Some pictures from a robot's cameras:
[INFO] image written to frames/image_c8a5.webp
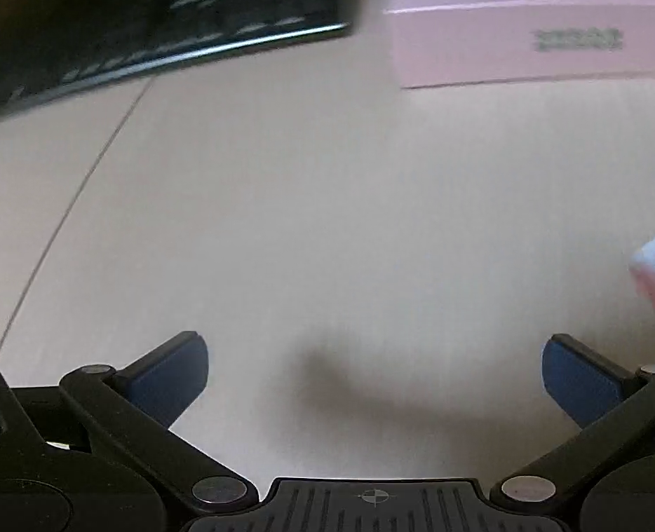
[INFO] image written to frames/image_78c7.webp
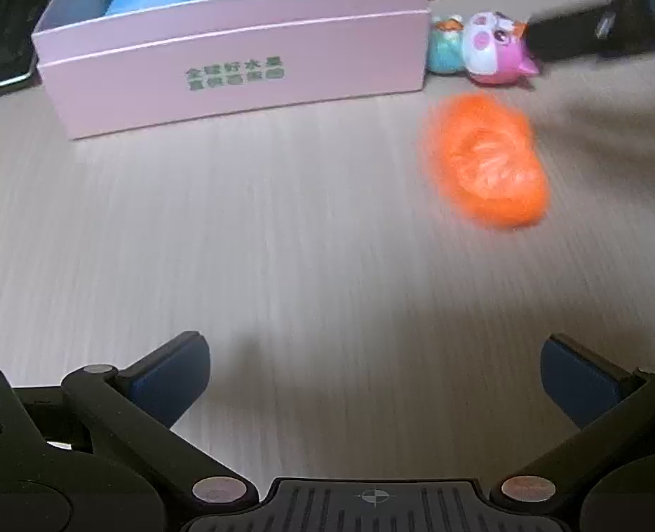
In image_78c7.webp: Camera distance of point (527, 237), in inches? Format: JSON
{"answer_in": 8.4}
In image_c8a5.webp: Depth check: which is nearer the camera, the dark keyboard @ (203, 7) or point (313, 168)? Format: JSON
{"answer": "point (313, 168)"}
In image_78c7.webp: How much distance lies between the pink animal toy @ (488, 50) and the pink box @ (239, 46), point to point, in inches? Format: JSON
{"answer_in": 5.0}
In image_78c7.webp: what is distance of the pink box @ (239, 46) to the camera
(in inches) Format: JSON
{"answer_in": 9.0}
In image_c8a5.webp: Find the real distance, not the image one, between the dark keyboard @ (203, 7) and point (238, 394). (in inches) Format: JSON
{"answer_in": 11.1}
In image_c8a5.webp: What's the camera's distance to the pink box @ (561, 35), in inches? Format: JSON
{"answer_in": 9.0}
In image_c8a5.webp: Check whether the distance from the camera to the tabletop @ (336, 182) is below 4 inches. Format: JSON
{"answer": false}
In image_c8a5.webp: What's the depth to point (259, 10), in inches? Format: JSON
{"answer_in": 12.7}
